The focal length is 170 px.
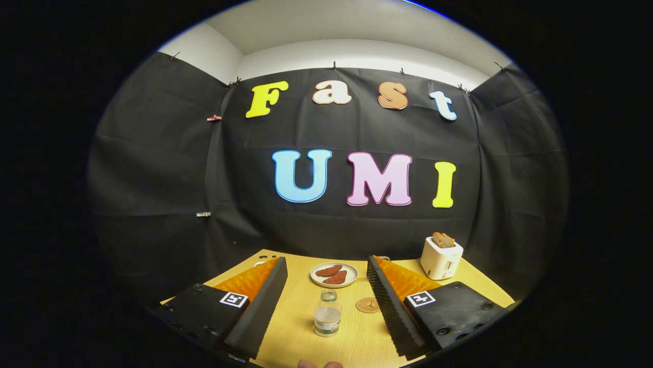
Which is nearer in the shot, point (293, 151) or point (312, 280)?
point (312, 280)

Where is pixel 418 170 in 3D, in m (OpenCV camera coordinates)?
(0.465, -0.122, 0.812)

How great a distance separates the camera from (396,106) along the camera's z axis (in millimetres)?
810

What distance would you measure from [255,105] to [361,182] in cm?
86.3

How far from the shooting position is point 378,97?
813 millimetres

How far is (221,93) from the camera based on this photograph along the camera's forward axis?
845 mm

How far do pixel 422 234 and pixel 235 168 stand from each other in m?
1.165

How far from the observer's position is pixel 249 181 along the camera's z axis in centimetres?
86.6

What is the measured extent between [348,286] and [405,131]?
0.913 m

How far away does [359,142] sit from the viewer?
826 millimetres

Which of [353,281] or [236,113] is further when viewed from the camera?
[236,113]

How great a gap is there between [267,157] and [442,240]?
0.974 meters

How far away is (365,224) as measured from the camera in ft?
2.703

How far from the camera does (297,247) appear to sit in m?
0.853

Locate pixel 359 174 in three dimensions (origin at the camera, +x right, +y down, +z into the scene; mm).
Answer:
(139, -93, 824)

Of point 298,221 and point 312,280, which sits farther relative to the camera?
point 298,221

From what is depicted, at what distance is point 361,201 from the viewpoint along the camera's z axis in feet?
2.703
